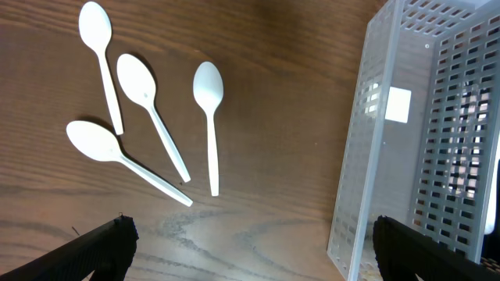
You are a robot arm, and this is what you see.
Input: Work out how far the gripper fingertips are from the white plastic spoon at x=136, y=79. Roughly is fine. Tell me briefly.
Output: Around 28 centimetres, I'd say.
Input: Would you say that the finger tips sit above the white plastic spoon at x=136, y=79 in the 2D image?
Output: No.
